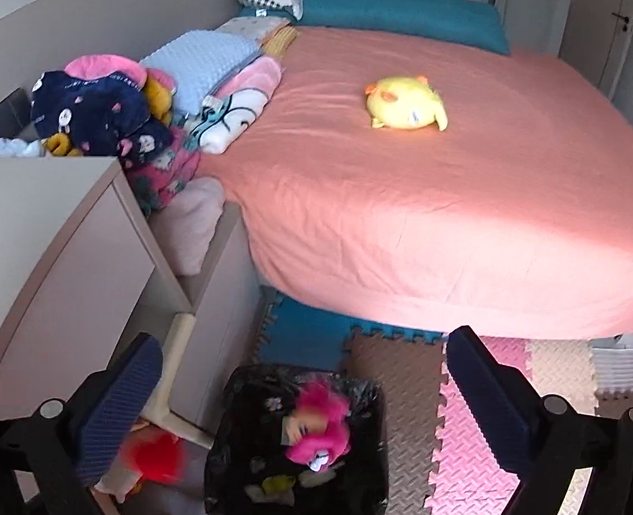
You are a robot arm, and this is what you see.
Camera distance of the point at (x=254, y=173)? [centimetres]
73.0 cm
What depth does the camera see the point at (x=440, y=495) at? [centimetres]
68.6 cm
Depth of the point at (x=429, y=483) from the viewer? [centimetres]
71.0 cm
